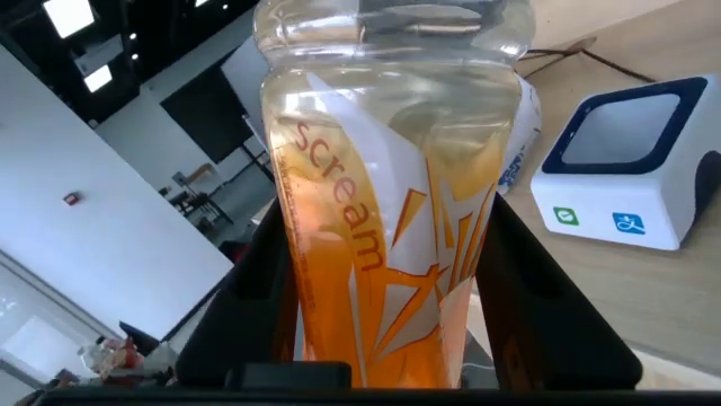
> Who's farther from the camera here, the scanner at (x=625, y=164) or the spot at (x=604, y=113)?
The spot at (x=604, y=113) is farther.
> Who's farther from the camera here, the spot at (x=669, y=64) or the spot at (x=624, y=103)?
The spot at (x=669, y=64) is farther.
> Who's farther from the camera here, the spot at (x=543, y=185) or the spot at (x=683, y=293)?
The spot at (x=543, y=185) is farther.
